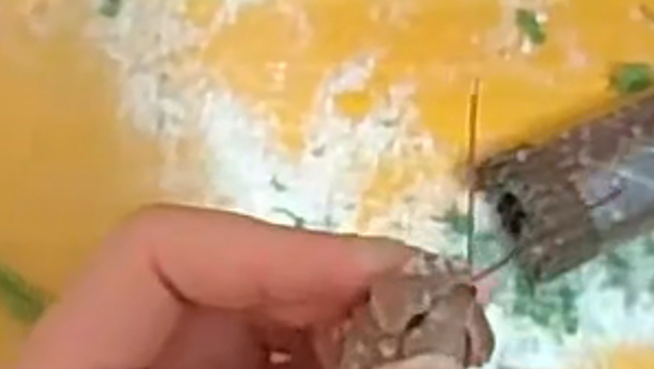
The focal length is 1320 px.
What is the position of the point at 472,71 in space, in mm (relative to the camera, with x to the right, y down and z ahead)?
(47, -37, 425)

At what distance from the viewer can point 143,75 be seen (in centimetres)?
42.2

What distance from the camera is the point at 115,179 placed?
0.411m

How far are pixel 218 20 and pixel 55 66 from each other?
5.5 cm

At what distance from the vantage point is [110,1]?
0.432 meters

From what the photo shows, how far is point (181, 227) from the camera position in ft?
0.702

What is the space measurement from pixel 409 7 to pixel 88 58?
0.106 m

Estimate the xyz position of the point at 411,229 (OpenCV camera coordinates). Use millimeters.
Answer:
(26, 14, 405)

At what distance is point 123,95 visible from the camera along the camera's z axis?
419mm

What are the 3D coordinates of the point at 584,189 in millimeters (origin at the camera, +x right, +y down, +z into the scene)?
(75, 1, 385)

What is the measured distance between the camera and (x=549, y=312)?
15.49 inches

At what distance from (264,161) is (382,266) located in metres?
0.206

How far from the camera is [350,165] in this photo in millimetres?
414

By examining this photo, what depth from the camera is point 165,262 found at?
0.701 ft

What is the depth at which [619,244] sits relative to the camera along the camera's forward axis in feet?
1.295

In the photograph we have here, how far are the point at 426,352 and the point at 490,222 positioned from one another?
202mm

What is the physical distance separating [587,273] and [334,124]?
0.090 meters

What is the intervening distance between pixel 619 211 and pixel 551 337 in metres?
0.042
